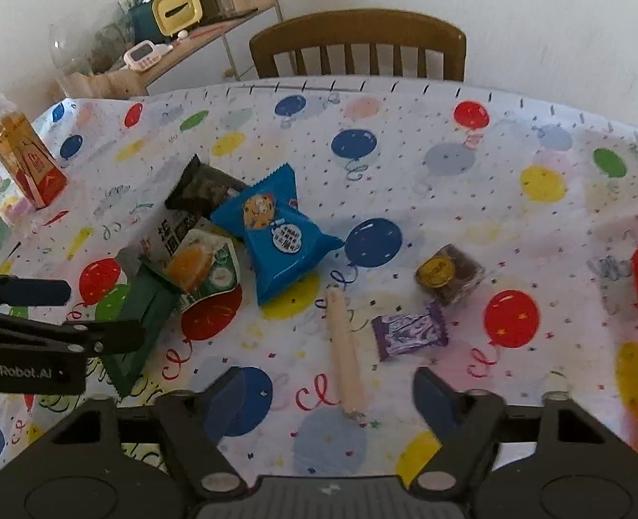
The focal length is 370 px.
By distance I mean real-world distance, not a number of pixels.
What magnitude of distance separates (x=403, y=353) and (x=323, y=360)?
46 millimetres

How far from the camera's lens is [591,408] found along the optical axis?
0.15 meters

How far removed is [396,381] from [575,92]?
1.08 metres

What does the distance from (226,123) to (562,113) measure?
1.297 ft

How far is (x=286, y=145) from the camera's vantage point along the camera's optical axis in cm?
35.7

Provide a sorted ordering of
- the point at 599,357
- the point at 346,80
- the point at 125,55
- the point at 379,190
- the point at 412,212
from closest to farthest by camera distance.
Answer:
the point at 599,357
the point at 412,212
the point at 379,190
the point at 346,80
the point at 125,55

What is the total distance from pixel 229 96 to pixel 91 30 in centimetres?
58.3

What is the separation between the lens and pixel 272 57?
70.3cm

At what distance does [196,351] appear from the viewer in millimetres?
224

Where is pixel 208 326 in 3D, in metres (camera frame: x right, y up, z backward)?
(-0.073, -0.044, -0.234)

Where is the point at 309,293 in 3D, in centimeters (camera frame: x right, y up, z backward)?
(-0.6, -2.2, -23.7)

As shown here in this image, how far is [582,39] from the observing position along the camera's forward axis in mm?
662

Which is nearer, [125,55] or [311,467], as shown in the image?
[311,467]

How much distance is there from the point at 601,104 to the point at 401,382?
1110 mm

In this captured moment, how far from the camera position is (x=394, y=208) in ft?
0.89

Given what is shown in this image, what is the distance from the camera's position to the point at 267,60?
0.71 meters

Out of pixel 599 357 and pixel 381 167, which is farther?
pixel 381 167

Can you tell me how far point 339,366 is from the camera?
19.8 cm

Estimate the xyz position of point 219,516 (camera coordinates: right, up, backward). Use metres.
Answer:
(-0.016, -0.039, -0.045)

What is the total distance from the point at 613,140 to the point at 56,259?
0.61 metres

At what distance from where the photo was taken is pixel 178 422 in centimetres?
7.3

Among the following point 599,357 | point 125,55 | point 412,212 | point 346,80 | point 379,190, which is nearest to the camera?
point 599,357

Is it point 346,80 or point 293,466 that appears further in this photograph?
point 346,80
